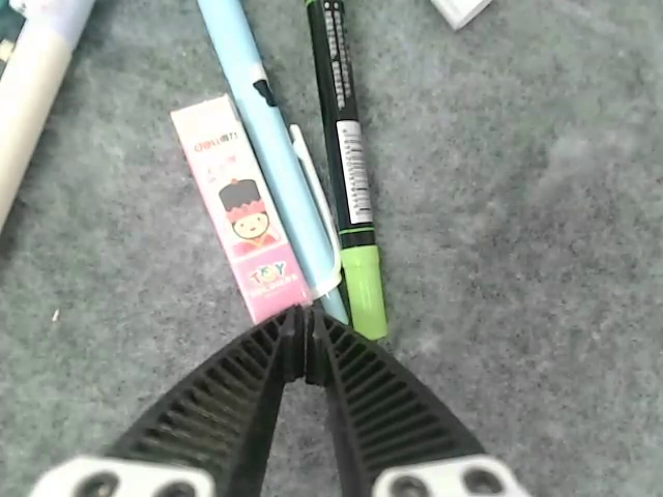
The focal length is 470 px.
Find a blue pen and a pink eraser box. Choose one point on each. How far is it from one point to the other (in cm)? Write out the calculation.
Blue pen: at (280, 155), depth ≈ 12.8 cm
Pink eraser box: at (214, 142), depth ≈ 12.1 cm
Difference across the image ≈ 1.6 cm
Depth difference = 12.8 - 12.1 = 0.7 cm
Straight-line distance = sqrt(difference across the image^2 + depth difference^2) = sqrt(1.6^2 + 0.7^2) = 1.7 cm
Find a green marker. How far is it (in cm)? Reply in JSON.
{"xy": [359, 256], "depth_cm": 12.7}
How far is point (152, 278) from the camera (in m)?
0.131
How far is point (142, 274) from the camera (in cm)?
13.1
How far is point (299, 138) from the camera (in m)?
0.134
